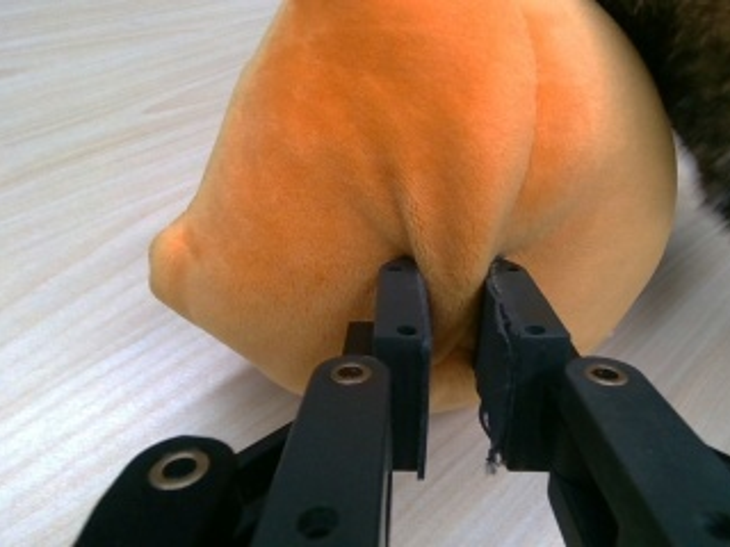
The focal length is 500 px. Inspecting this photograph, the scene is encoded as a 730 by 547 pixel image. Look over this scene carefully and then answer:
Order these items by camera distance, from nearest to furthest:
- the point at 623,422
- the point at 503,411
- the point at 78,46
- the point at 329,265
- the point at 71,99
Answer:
the point at 623,422 → the point at 503,411 → the point at 329,265 → the point at 71,99 → the point at 78,46

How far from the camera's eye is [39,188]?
0.692 feet

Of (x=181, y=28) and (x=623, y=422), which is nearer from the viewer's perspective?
(x=623, y=422)

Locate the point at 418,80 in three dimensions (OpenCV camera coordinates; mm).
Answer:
(10, -35, 90)

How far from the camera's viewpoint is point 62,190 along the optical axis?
21.1 centimetres

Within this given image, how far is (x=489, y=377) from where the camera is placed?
88 mm

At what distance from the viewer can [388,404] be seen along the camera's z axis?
66mm

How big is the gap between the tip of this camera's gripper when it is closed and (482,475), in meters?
0.077

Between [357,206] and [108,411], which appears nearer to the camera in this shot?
[357,206]

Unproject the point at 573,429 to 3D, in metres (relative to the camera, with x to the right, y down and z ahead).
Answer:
(0.028, 0.021, 0.064)

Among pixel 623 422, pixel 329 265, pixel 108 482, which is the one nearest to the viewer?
pixel 623 422

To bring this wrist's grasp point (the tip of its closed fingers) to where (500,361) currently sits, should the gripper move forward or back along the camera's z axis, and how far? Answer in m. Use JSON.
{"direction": "back", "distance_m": 0.032}

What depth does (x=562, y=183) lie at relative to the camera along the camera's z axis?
106mm

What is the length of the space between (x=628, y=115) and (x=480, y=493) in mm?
120

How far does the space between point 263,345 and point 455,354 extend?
0.043m

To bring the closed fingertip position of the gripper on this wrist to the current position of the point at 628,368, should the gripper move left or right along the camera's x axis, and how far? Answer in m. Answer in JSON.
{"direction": "right", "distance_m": 0.019}

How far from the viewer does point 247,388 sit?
0.557 feet

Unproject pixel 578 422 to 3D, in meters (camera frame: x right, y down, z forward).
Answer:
(0.028, 0.020, 0.063)

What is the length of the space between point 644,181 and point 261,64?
96 millimetres

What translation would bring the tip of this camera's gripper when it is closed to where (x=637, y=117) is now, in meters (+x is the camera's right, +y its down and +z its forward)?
(0.047, -0.045, 0.002)

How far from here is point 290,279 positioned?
0.335 ft

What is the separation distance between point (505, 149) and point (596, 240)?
0.038 metres

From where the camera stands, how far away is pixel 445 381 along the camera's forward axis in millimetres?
112

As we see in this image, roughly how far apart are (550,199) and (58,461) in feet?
0.512

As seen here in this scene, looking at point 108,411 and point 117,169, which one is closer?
point 108,411

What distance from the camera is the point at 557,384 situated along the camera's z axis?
73mm

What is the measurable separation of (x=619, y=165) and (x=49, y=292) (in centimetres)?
19.1
